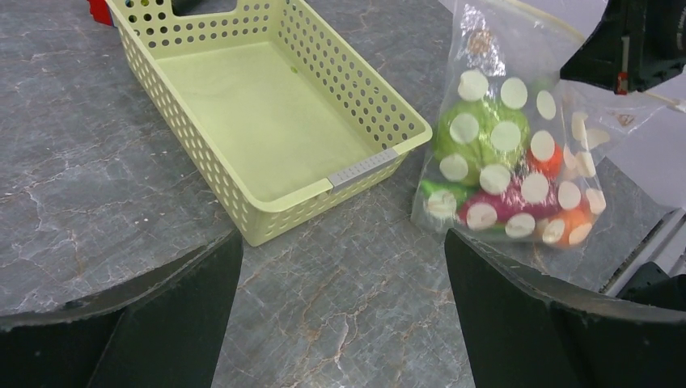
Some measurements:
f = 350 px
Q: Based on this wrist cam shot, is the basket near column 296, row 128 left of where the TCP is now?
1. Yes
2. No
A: 1
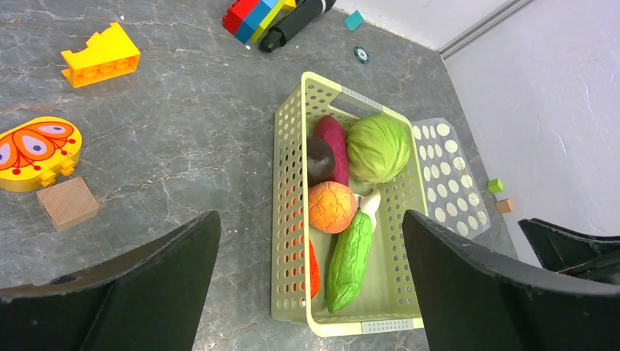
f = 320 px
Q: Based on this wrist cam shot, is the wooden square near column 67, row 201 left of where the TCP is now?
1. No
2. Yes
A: 2
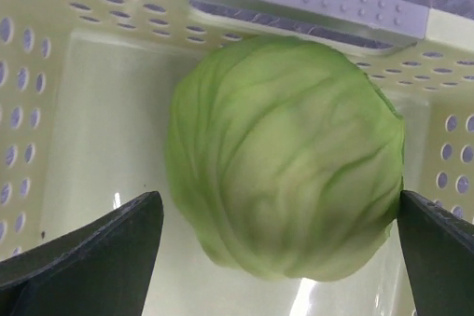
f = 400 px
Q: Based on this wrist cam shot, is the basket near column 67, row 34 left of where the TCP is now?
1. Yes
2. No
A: 1
